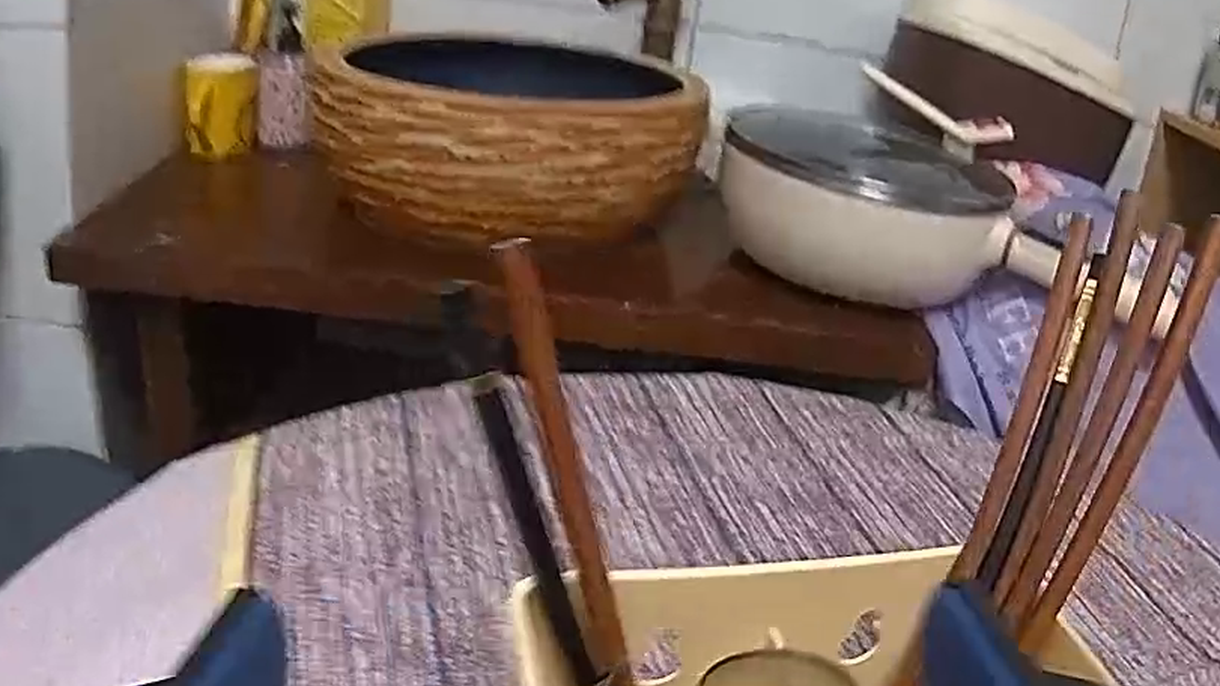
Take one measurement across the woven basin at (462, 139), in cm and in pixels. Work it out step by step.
True span ≈ 34.4 cm
Edges: (316, 139), (701, 139)
Apparent span = 701 − 316 = 385 px
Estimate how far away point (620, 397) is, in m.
0.599
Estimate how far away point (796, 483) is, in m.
0.536
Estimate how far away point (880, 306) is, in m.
0.814
